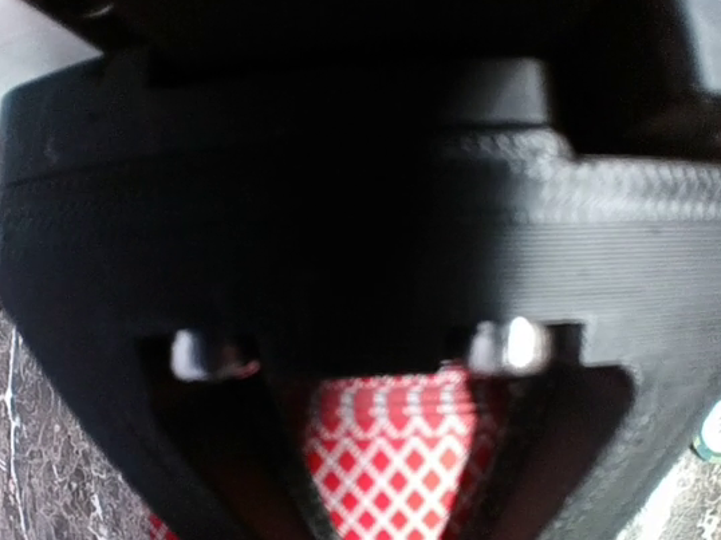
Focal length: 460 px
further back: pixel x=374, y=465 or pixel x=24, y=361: pixel x=24, y=361
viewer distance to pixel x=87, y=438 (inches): 11.3
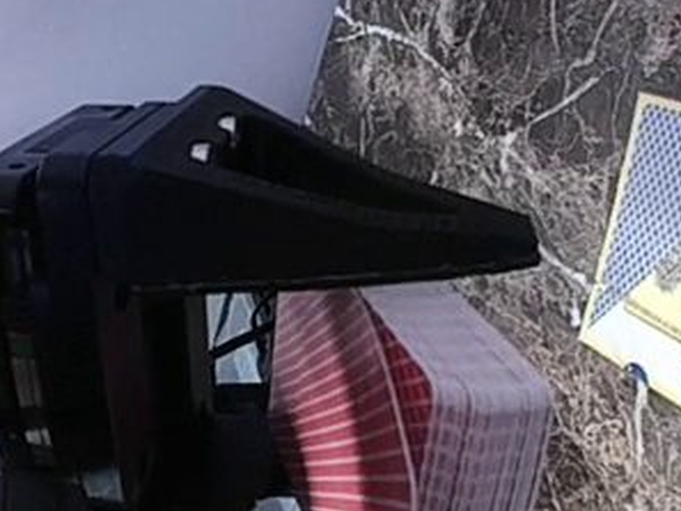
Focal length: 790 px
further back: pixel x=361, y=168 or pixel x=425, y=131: pixel x=425, y=131
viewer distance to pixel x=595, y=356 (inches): 11.5
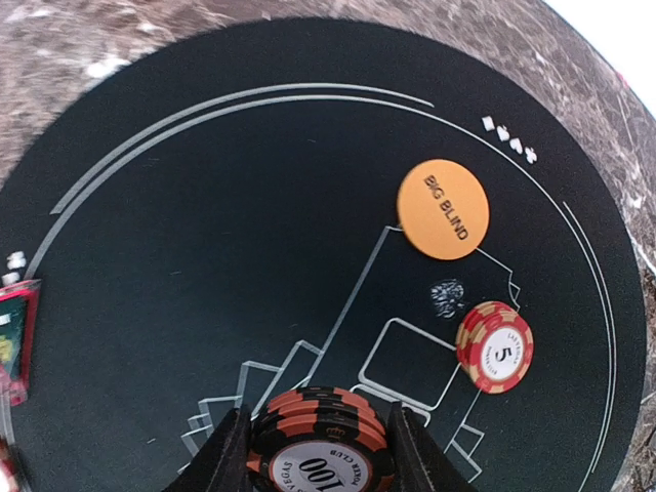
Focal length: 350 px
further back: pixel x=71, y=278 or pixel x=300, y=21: pixel x=300, y=21
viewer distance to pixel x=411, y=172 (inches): 6.3
